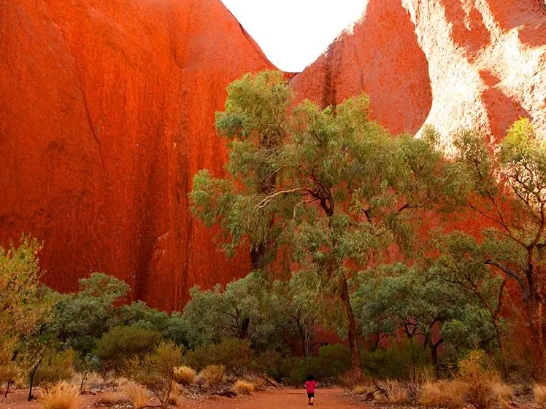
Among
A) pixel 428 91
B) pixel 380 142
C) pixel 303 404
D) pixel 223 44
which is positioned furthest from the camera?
pixel 223 44

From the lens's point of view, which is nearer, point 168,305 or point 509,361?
point 509,361

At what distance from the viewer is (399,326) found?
765 inches

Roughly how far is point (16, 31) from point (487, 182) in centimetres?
3010

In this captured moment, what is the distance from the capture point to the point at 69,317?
22362mm

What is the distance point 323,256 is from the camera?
1267 centimetres

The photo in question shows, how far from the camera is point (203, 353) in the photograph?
17.3 m

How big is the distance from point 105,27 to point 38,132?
1049 cm

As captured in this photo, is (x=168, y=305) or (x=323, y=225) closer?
(x=323, y=225)

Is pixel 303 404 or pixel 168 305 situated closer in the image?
pixel 303 404

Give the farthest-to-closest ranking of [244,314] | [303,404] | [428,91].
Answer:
[428,91]
[244,314]
[303,404]

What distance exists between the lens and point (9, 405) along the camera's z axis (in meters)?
10.5

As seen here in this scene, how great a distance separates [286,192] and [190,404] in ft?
22.1

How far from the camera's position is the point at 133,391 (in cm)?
1072

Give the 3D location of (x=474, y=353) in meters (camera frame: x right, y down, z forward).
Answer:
(4.69, 3.46, 10.81)

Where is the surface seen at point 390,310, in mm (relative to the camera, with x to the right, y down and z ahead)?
(4692, 4250, 18390)

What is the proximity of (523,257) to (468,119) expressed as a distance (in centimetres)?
1007

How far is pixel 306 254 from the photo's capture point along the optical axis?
42.1 ft

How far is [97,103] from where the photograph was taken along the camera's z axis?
32.8 meters

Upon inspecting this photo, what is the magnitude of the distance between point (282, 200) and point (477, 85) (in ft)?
43.9

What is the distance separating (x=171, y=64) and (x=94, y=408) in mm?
32839

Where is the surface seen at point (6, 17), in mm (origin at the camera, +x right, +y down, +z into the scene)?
(-17550, -12294, 29262)

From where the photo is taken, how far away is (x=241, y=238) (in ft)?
48.1
